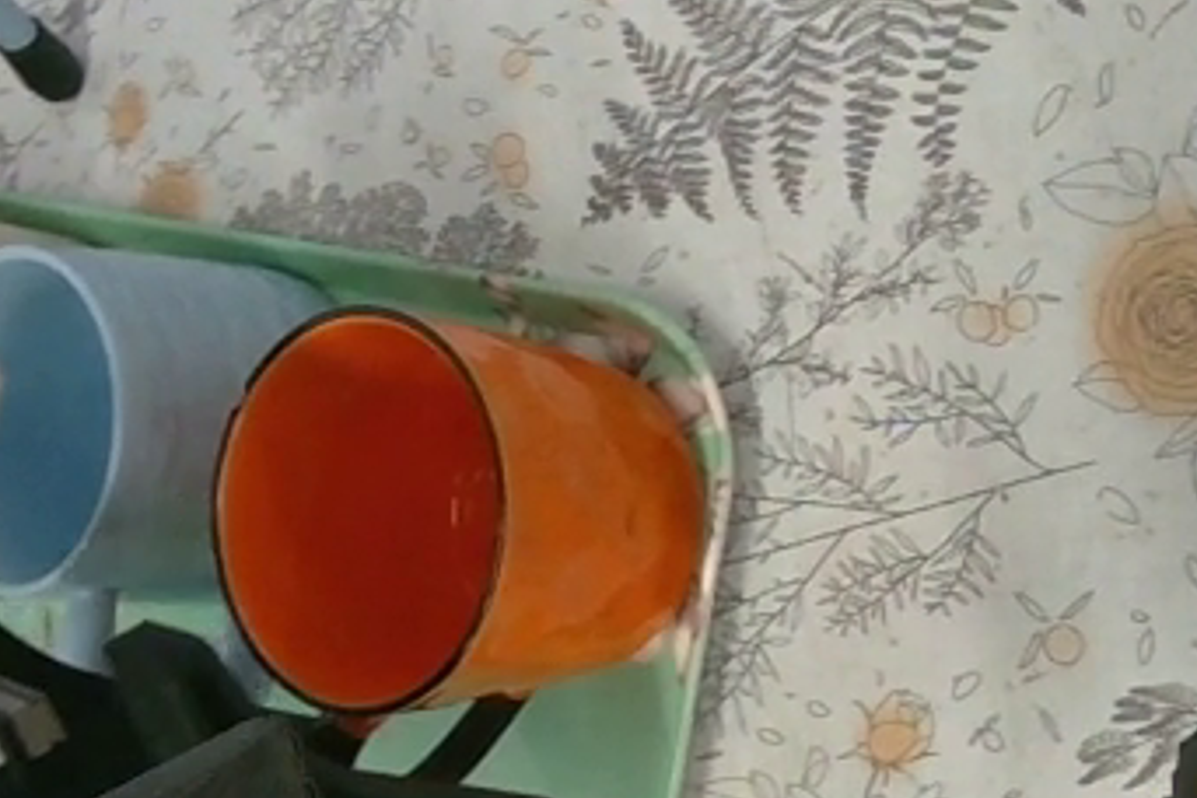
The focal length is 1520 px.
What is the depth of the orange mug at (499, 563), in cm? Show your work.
True size: about 11.2 cm
Endpoints: (219, 486), (677, 613)
Apparent size = sqrt((677 - 219)^2 + (613 - 486)^2) = 475 px
Depth = focal length * true size / apparent size = 1520 * 11.2 / 475 = 35.8 cm
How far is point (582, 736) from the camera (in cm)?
40.7
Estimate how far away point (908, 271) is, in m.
0.36
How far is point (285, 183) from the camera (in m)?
0.46
